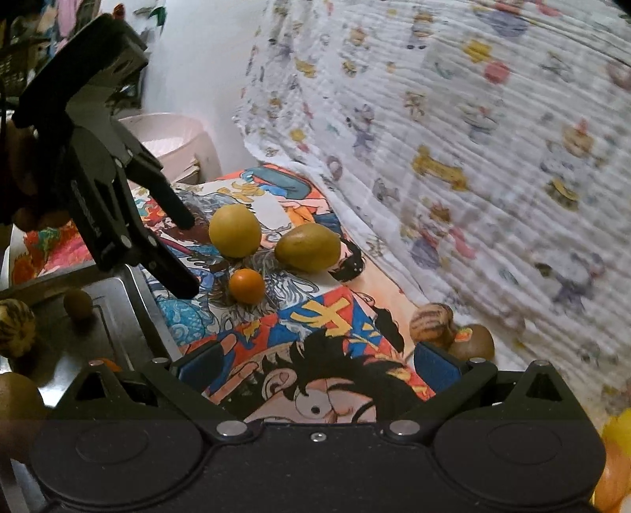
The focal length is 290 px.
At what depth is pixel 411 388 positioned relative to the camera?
9.84 inches

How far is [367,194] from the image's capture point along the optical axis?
0.377m

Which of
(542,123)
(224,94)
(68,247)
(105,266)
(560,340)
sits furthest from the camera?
(224,94)

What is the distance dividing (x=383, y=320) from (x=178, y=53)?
166.9 cm

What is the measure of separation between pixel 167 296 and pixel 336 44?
0.421m

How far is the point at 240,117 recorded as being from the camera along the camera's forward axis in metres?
0.629

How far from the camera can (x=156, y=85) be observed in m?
1.680

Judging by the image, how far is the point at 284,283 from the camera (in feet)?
1.048

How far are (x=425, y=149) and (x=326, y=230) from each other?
5.77 inches

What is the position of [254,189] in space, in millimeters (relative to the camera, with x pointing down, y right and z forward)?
(-124, -98, 423)

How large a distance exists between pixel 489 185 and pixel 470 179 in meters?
0.022

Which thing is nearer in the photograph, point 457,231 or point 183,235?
point 457,231

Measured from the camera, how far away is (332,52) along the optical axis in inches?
14.23

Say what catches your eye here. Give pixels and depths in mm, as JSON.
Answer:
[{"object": "orange", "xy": [247, 285], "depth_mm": 268}, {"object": "pink bin", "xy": [170, 138], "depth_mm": 992}, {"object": "metal tray", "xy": [118, 315], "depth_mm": 225}]

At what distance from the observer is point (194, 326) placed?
0.248m

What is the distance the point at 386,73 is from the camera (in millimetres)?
300

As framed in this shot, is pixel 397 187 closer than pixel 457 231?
No

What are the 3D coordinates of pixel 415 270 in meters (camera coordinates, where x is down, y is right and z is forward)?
(-0.003, 0.116, 0.342)
